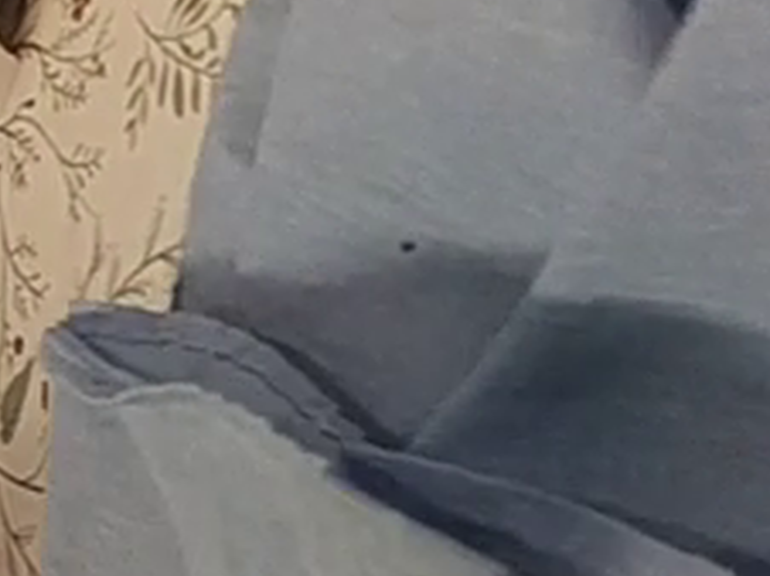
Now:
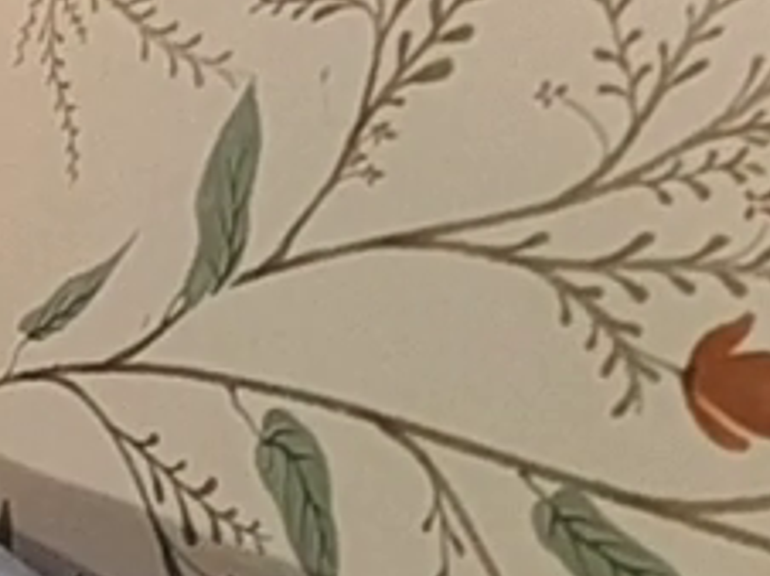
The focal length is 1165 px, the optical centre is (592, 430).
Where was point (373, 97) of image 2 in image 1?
out of view
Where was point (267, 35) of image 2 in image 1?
out of view
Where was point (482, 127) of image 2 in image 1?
out of view
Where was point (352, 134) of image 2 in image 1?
out of view
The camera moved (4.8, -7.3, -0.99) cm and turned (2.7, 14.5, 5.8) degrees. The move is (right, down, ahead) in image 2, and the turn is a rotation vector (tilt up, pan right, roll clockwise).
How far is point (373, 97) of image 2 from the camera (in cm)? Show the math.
Match in image 1: out of view, so can't triangulate
Estimated depth ≈ 12.9 cm
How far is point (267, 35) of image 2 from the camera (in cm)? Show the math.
Match in image 1: out of view, so can't triangulate
Estimated depth ≈ 13.8 cm
